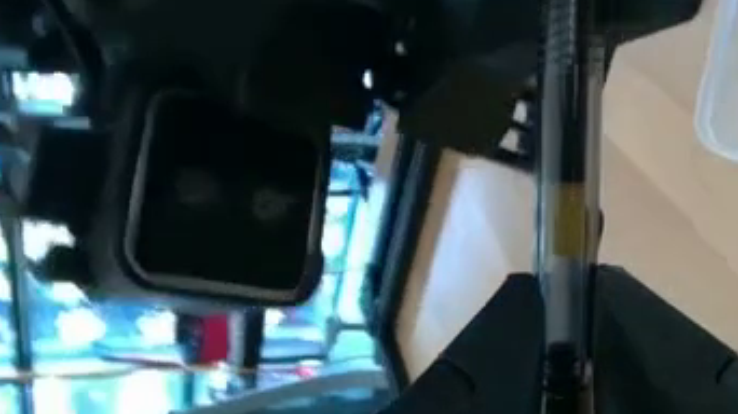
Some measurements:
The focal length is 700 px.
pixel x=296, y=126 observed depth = 17.9 cm.
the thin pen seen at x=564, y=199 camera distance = 9.8 cm.
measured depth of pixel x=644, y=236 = 38.9 cm.
